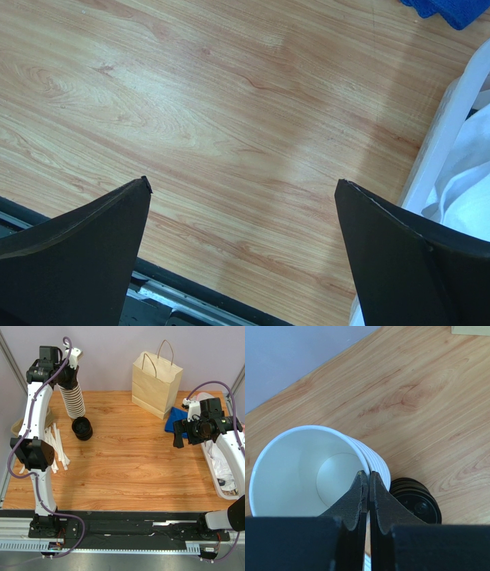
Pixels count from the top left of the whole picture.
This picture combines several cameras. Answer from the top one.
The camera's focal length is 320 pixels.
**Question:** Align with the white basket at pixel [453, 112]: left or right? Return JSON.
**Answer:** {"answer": "right"}

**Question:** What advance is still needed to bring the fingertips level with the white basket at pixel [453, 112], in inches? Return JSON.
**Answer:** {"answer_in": 2.6}

